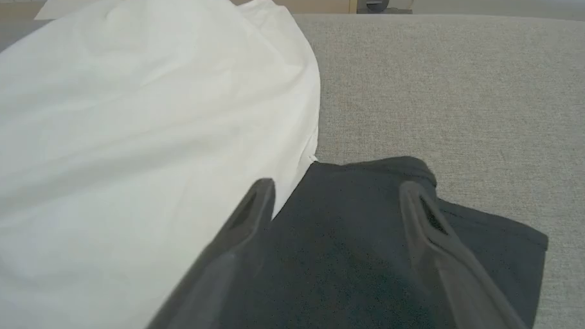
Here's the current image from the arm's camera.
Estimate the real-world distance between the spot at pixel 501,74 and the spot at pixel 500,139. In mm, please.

68 millimeters

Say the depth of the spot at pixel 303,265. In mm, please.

168 millimeters

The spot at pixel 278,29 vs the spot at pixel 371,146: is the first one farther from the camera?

yes

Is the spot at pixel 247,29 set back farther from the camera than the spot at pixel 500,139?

yes

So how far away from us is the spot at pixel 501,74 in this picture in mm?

241 millimeters

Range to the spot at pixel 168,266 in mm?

181 millimeters

